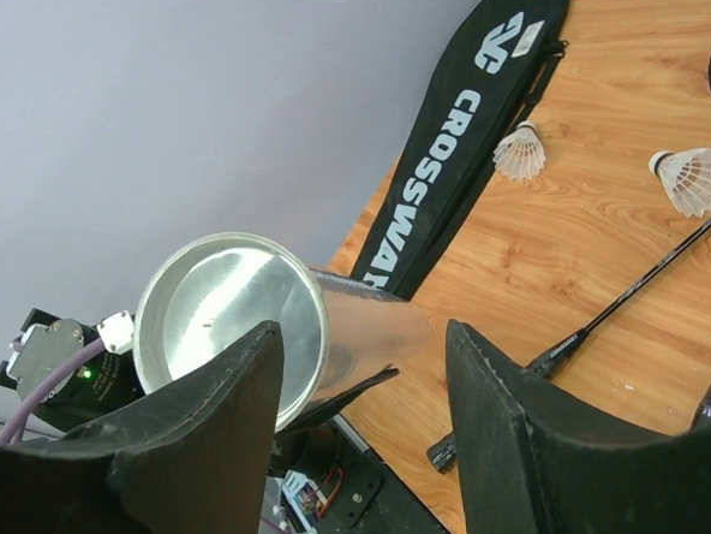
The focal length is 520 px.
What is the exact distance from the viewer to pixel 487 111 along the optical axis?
2.469 ft

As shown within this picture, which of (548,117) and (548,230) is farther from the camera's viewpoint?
(548,117)

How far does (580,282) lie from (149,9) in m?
0.632

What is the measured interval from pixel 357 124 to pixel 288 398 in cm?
76.2

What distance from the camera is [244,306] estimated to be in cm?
17.5

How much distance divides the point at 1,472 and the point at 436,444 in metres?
0.541

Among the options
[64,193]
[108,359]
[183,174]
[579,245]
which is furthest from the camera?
[183,174]

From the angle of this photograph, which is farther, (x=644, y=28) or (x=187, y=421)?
(x=644, y=28)

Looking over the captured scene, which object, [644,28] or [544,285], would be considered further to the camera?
[644,28]

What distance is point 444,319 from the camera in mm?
638

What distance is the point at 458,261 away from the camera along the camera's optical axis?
2.194ft

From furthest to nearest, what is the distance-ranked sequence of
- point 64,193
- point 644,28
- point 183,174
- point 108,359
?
point 183,174
point 64,193
point 644,28
point 108,359

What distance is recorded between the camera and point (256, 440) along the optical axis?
110 mm

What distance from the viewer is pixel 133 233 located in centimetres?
75.1

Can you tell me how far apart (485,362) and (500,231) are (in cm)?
56.3

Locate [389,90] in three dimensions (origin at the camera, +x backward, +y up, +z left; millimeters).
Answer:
(-889, 303, -59)

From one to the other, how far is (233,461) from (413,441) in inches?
20.85

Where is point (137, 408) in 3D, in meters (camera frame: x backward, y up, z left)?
(-0.086, -0.024, 0.036)

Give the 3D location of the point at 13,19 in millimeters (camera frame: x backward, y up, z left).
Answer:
(-610, 291, 402)

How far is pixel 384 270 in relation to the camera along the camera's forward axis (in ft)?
2.477

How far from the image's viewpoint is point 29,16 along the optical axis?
2.019 feet

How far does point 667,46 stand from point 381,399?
54.6 cm

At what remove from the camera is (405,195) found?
79.1 cm
